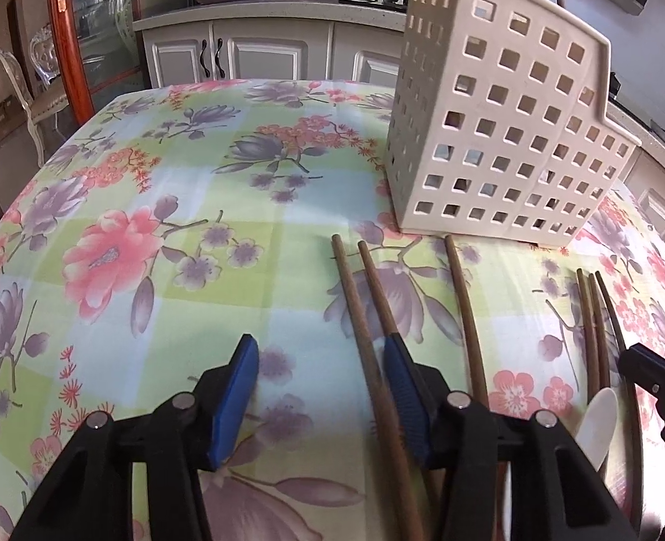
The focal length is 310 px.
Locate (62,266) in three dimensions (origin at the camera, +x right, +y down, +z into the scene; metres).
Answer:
(-0.173, -0.001, 0.143)

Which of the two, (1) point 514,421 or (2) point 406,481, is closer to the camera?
(1) point 514,421

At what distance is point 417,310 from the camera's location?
150mm

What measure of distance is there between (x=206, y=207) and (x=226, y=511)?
0.169m

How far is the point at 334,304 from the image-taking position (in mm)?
148

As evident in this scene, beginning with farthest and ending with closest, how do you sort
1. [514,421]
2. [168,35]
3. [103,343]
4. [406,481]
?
1. [168,35]
2. [103,343]
3. [406,481]
4. [514,421]

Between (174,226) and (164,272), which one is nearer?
(164,272)

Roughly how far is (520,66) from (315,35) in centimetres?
66.4

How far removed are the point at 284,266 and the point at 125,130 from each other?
26.3 cm

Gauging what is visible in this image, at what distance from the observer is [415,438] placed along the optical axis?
0.077 meters

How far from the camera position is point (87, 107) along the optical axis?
755 millimetres

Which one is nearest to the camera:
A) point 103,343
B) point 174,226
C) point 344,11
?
point 103,343

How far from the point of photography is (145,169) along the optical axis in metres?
0.207

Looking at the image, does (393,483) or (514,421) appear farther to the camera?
(393,483)

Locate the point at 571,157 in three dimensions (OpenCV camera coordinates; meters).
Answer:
(0.132, -0.061, 0.123)

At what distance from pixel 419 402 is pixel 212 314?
0.102m

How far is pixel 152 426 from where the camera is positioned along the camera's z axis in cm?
6.3

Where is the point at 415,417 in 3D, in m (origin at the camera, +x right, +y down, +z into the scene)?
(0.024, 0.043, 0.080)

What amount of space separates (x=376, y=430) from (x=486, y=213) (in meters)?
0.131

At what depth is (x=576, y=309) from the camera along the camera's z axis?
0.158 metres

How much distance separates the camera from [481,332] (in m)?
0.144

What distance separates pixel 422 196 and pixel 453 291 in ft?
0.174

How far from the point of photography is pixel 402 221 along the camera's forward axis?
170 mm
